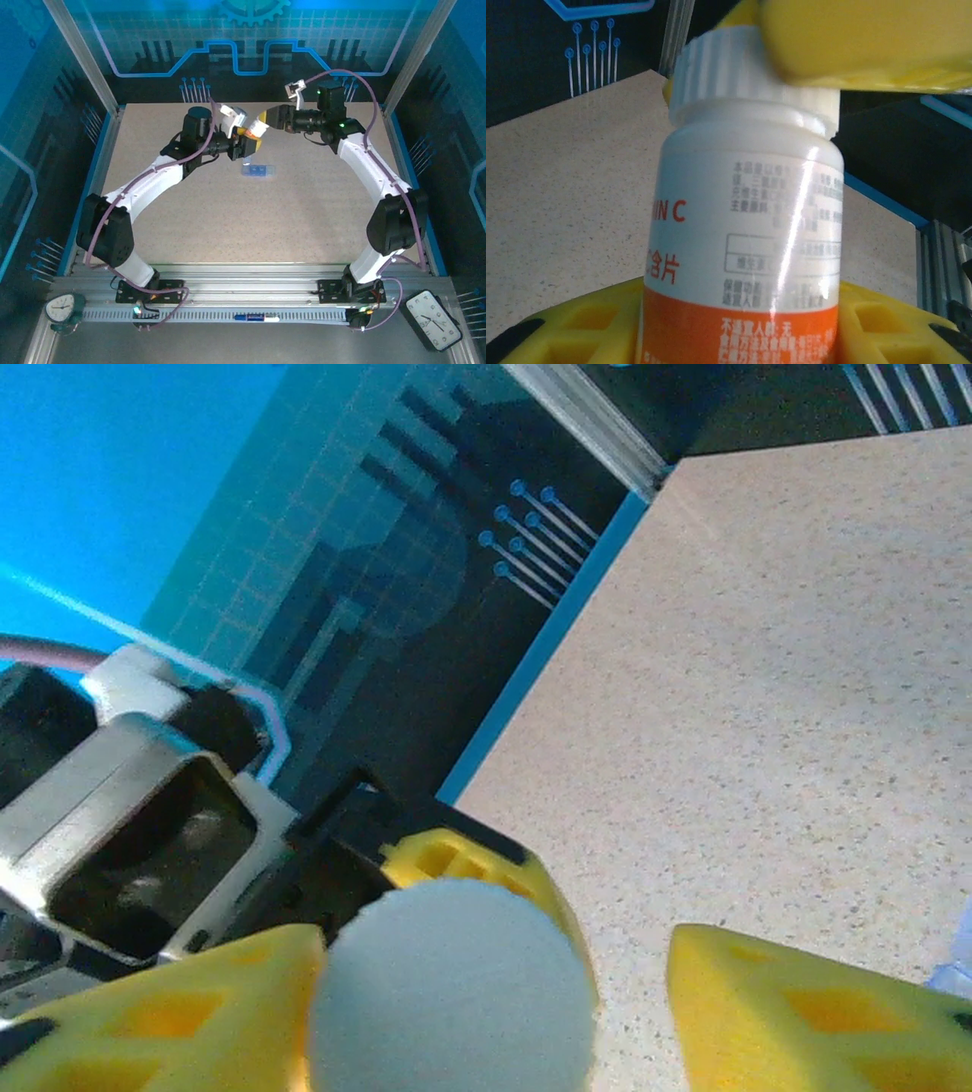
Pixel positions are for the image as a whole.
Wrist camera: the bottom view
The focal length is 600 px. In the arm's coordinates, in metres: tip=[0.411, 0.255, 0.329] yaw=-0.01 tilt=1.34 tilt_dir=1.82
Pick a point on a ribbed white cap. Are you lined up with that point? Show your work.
Ribbed white cap: pixel (448, 986)
Where the gripper would land if lowered vertically: (497, 955)
Offset right in the image ~ -0.005 m
Offset up in the image ~ -0.005 m
Image right, in the arm's axes = (cos(yaw), sin(yaw)) = (cos(-0.01), sin(-0.01)) = (1.000, -0.010)
Image up, in the arm's axes = (-sin(yaw), cos(yaw)) = (0.010, 1.000)
Move = offset right * image right + offset up * image up = -0.005 * (1.000, -0.010) + (-0.005) * (0.010, 1.000) = (-0.005, -0.005) m
Goal = tip + move = (0.411, 0.255) + (-0.005, -0.005) = (0.406, 0.250) m
Distance to move = sqrt((-0.005)**2 + (-0.005)**2) = 0.007 m
Lined up (within 0.02 m)? 0.007 < 0.02, so yes
